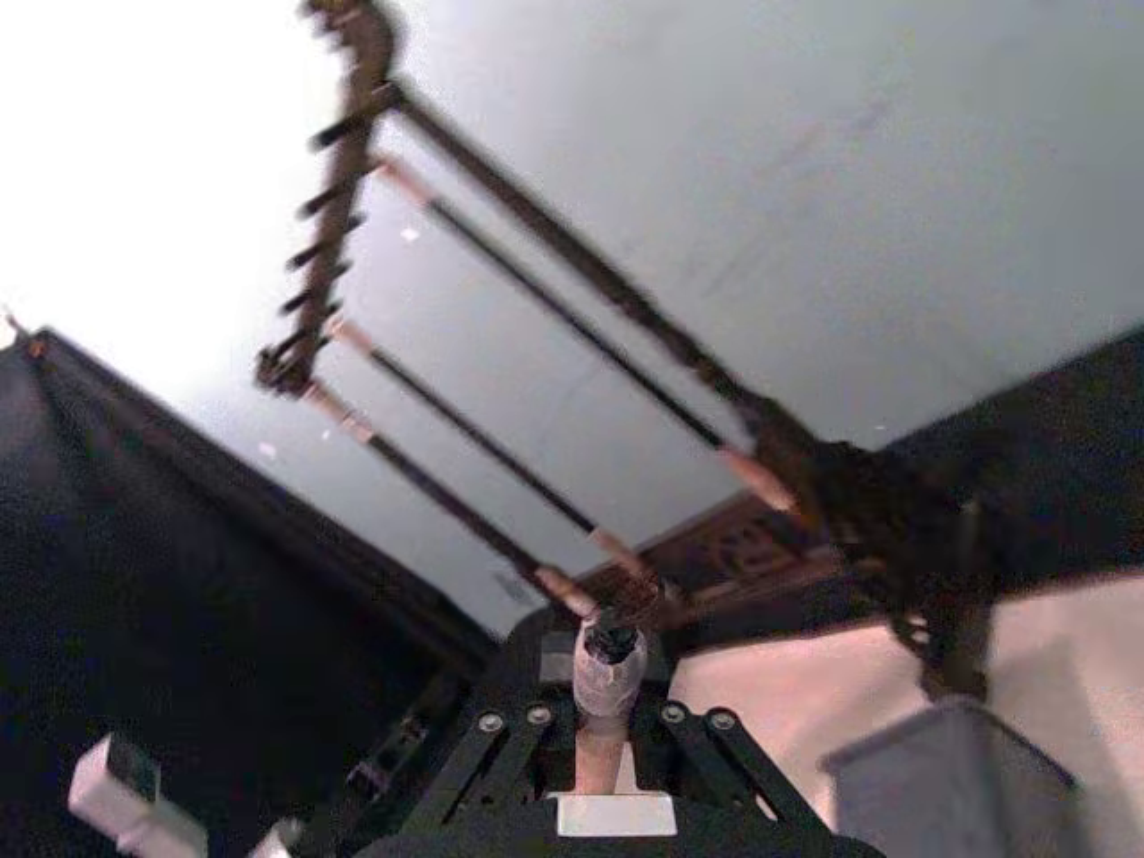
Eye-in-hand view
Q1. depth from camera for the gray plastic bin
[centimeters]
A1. 20.5

